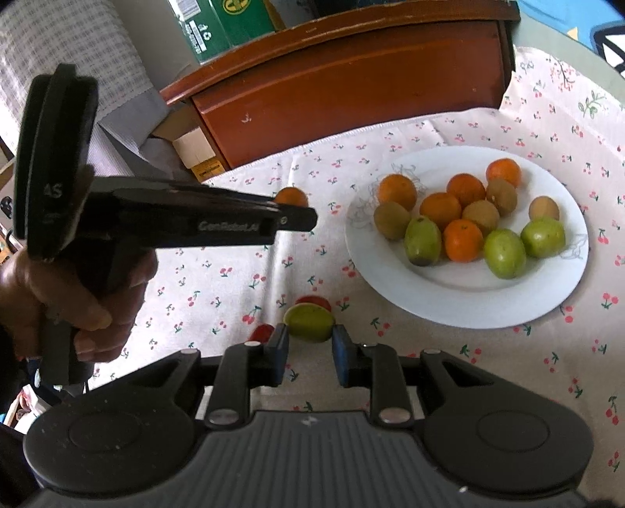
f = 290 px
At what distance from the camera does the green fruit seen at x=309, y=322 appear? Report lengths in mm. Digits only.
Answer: 136
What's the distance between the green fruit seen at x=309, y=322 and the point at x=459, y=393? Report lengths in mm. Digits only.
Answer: 85
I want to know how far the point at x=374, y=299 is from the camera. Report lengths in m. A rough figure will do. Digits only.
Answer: 0.19
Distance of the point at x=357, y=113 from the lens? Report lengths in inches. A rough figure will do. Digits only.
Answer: 13
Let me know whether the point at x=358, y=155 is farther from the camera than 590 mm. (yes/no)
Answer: no
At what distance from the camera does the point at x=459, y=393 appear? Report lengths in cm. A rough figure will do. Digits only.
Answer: 6
